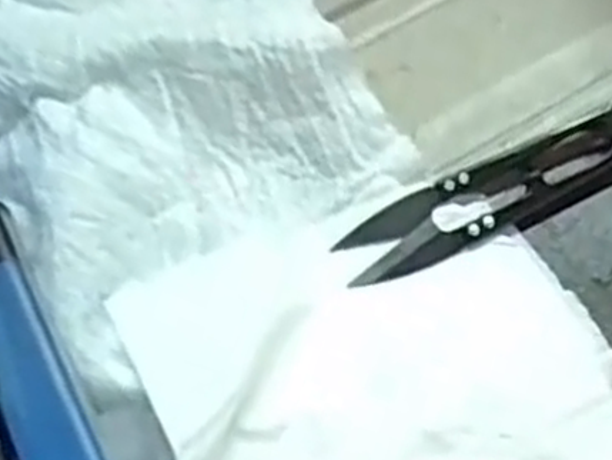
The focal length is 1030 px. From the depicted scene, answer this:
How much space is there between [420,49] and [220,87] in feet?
0.22

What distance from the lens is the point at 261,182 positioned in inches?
13.09

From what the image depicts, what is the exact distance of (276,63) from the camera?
331mm

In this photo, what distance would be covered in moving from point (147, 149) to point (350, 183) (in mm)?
63

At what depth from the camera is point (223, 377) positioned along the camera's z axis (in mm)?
279

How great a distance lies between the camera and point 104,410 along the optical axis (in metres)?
0.30

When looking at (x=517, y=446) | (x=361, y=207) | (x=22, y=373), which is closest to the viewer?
(x=22, y=373)

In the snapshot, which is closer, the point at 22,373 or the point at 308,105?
the point at 22,373

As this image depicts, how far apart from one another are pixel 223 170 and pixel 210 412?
90 mm

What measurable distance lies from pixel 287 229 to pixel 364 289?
0.096 feet

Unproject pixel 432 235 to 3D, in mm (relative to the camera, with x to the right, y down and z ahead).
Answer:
(39, 1, 319)

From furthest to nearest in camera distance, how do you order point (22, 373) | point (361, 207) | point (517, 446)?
point (361, 207), point (517, 446), point (22, 373)

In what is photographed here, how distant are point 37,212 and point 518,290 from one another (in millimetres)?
144

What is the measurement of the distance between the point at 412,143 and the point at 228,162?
58 mm

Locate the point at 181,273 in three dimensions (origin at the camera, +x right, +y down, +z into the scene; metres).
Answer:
(-0.033, 0.012, 0.293)

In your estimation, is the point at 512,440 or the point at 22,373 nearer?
the point at 22,373

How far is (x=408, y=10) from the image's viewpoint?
1.164 feet

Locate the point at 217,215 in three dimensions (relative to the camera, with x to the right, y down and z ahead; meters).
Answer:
(-0.026, -0.004, 0.330)

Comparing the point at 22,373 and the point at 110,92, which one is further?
the point at 110,92

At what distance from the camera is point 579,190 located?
0.32m

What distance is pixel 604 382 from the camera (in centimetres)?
28.9

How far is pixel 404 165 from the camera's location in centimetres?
32.9

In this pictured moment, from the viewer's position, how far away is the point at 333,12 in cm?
35.3
